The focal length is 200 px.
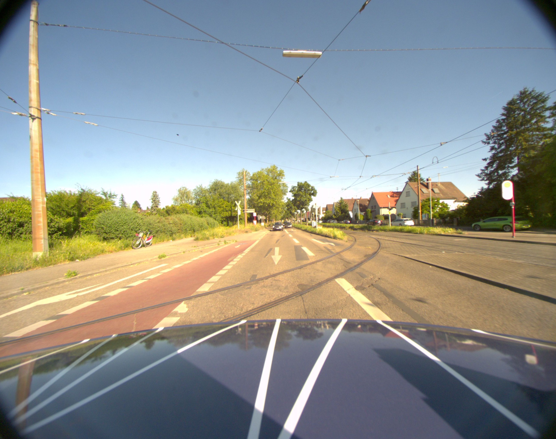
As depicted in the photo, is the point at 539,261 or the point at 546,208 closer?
the point at 539,261

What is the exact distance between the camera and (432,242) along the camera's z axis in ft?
40.0

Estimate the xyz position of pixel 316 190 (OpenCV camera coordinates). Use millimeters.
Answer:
(7183, -5844, 37062)

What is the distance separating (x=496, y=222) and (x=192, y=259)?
26822mm

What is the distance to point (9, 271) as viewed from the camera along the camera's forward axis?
615 cm

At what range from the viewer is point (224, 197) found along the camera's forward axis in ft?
139

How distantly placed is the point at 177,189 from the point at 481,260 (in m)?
56.2

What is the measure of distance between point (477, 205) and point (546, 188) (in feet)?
16.7

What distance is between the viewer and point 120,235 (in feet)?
40.1

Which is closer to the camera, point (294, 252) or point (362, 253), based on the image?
point (362, 253)

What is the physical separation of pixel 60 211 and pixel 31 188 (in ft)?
27.7

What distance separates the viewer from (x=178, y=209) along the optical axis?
31.4m

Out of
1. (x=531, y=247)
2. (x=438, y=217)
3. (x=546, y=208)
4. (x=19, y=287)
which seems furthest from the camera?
(x=438, y=217)

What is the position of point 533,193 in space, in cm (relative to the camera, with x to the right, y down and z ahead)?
(2557, -281, 1963)

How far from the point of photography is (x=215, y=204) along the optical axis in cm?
3549

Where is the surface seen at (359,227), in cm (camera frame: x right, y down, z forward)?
(1310, 100, 3189)

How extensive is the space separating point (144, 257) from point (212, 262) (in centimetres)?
389

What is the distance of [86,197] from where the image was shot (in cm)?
1600

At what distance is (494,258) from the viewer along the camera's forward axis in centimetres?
740

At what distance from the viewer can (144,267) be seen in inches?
321

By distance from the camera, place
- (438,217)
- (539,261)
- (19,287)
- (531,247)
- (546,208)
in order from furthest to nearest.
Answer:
(438,217), (546,208), (531,247), (539,261), (19,287)

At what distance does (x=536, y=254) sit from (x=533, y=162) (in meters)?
21.3

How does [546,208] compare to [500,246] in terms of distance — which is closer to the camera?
[500,246]
